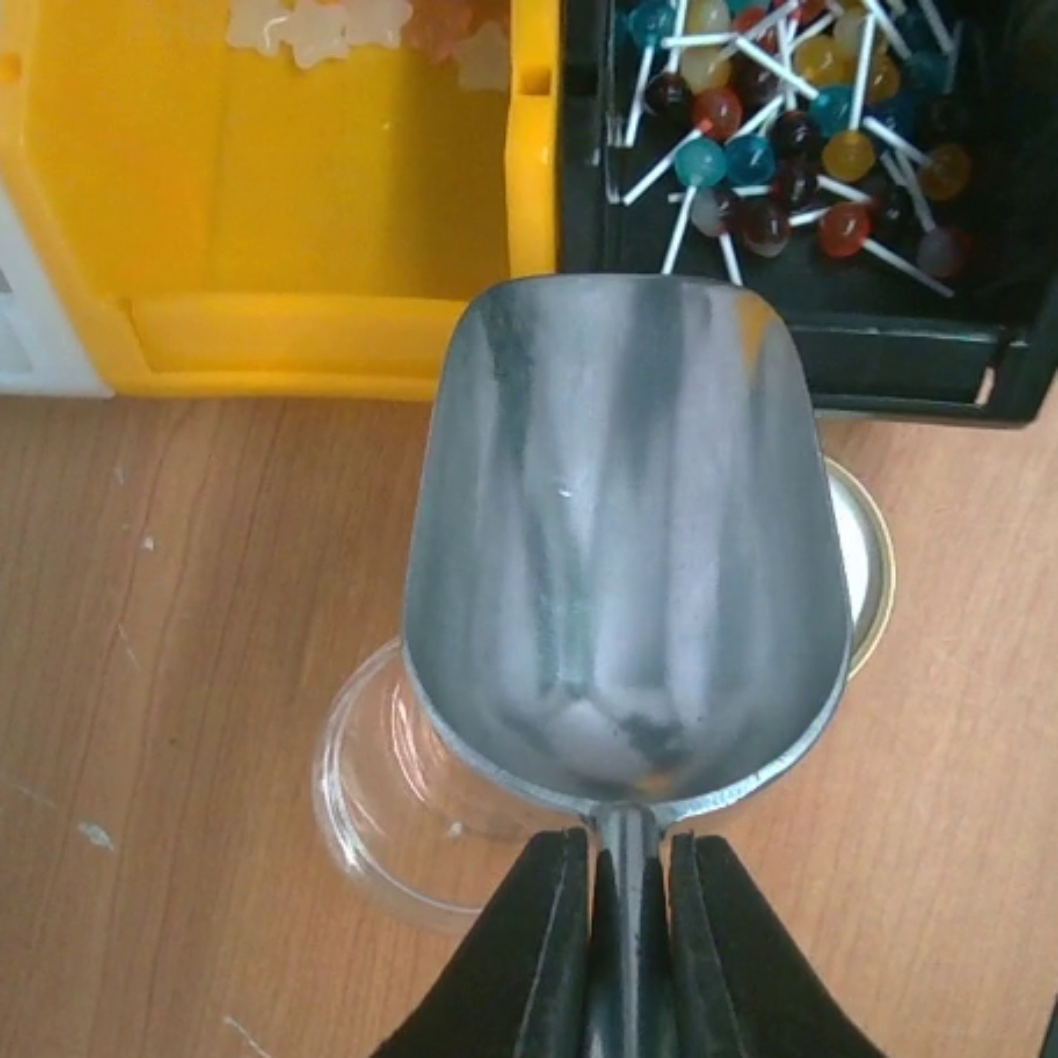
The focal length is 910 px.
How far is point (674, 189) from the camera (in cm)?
26.6
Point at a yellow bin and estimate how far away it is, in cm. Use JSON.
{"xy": [256, 226], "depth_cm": 28.1}
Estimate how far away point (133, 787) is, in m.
0.30
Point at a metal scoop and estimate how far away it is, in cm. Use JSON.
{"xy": [627, 627], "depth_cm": 11.2}
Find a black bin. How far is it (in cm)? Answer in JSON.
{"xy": [1049, 82], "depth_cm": 20.9}
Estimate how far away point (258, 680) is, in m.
0.30
